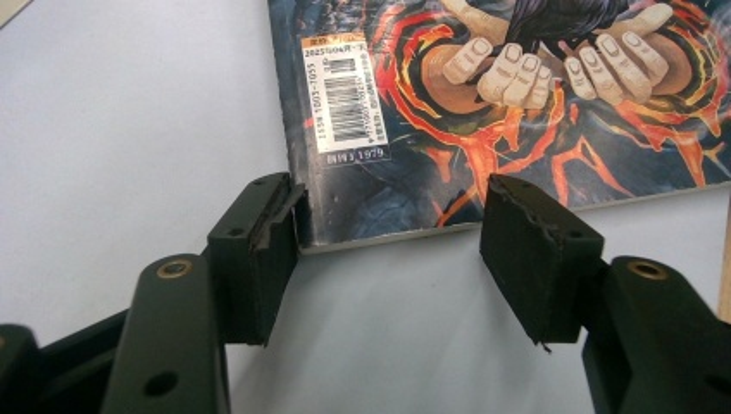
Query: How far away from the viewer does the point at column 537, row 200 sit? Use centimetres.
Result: roughly 8.2 centimetres
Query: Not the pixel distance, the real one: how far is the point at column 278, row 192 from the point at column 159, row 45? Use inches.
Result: roughly 3.5 inches
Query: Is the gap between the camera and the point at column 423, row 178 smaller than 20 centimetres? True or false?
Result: true
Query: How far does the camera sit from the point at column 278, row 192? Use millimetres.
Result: roughly 89 millimetres
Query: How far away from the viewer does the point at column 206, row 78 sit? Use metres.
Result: roughly 0.130 metres
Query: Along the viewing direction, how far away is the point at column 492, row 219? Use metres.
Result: roughly 0.091 metres
